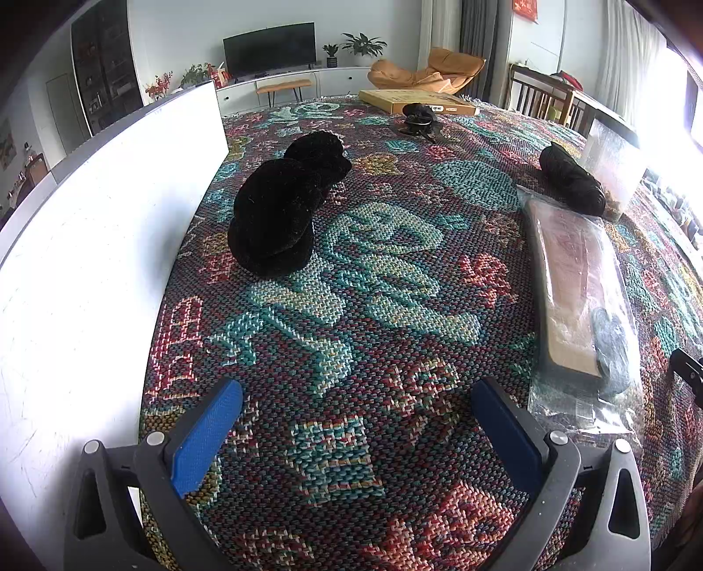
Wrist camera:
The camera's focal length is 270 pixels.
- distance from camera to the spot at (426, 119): 11 inches
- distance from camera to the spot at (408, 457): 4 inches
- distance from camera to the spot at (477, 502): 3 inches
